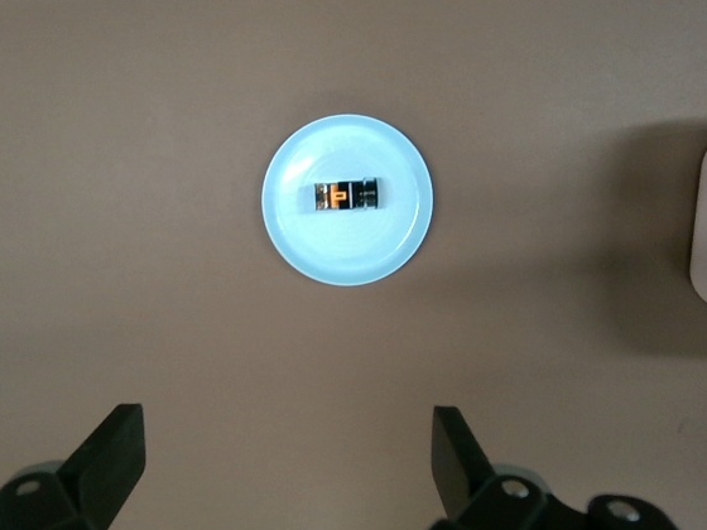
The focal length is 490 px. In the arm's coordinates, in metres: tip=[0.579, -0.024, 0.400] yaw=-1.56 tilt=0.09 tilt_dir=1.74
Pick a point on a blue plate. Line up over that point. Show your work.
Blue plate: pixel (354, 247)
Spot straight below the gripper: (343, 267)
Offset right in the picture: about 0.011 m
Offset up in the picture: about 0.021 m
Picture right, in the arm's axes = (cos(yaw), sin(yaw)) = (cos(-1.56), sin(-1.56)) = (0.011, -1.000)
Picture up, in the arm's axes = (-sin(yaw), cos(yaw)) = (1.000, 0.011)
Move = offset right * picture right + offset up * picture up = 0.011 * (0.011, -1.000) + 0.021 * (1.000, 0.011) = (0.021, -0.011) m
Goal = tip + move = (0.579, -0.024) + (0.021, -0.011) = (0.600, -0.035) m
Length of the move = sqrt(0.021^2 + (-0.011)^2) = 0.024 m
Lined up before the move (within 0.02 m)? 0.024 >= 0.02, so no
